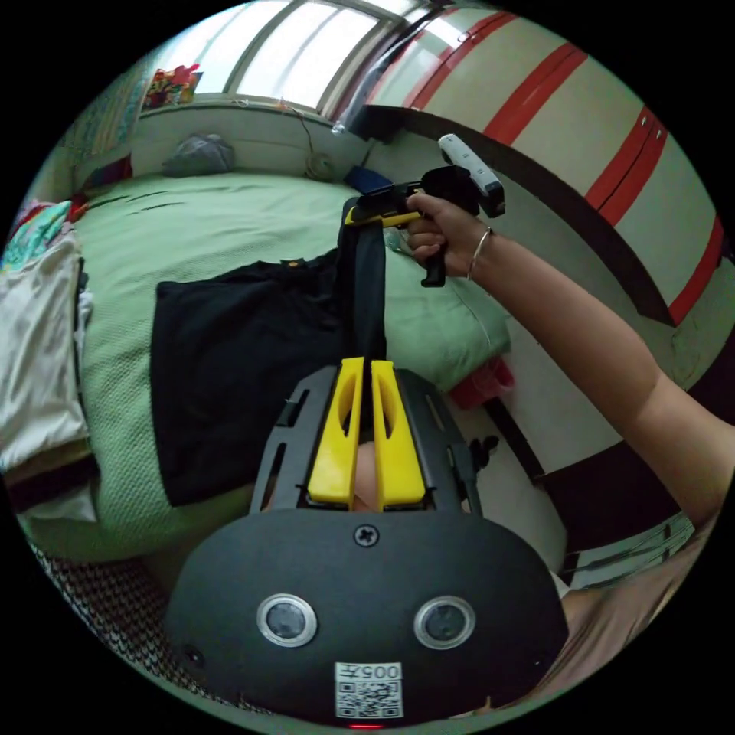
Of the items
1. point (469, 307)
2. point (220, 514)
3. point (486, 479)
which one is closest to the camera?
point (220, 514)

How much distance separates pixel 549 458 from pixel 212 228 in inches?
100.71

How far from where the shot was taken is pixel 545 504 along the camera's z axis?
1413 millimetres

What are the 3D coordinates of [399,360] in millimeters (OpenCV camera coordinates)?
(74, -38, 588)

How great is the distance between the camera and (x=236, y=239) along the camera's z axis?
550 millimetres

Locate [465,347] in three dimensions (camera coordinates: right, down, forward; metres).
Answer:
(0.365, -0.105, 0.799)

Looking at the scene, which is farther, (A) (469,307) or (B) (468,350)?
(A) (469,307)

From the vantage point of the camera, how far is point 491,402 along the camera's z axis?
5.399ft

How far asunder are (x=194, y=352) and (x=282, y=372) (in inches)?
7.34

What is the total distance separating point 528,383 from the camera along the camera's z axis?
136.1cm

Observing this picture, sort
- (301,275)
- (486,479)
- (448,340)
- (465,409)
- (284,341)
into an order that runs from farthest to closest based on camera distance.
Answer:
1. (465,409)
2. (486,479)
3. (448,340)
4. (301,275)
5. (284,341)

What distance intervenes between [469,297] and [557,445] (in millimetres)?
1407

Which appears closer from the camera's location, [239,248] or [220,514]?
[220,514]

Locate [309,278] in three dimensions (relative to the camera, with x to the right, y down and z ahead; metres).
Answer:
(-0.181, -0.277, 0.576)

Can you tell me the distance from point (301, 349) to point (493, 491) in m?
1.592

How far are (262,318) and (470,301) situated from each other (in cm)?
101.5

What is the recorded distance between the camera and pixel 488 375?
4.280 feet

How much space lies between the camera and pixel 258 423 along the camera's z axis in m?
0.351

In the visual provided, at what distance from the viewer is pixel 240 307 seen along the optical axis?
16.66 inches

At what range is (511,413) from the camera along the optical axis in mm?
1538

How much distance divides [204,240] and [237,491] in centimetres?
72.2

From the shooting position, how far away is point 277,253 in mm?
596
